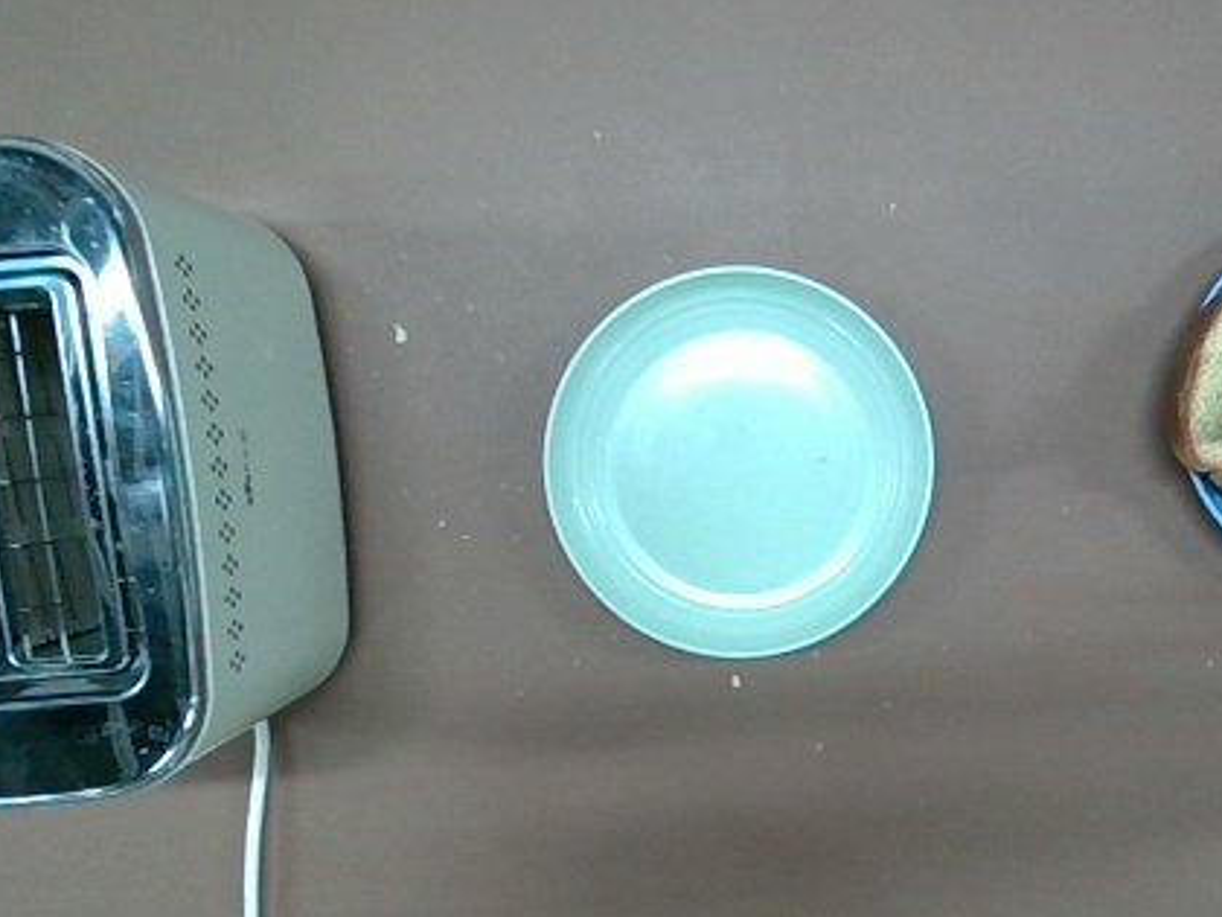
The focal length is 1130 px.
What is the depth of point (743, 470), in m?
0.587
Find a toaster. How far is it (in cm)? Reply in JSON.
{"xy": [112, 333], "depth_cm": 40.6}
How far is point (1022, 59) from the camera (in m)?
0.569
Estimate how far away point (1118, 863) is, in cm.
62.8
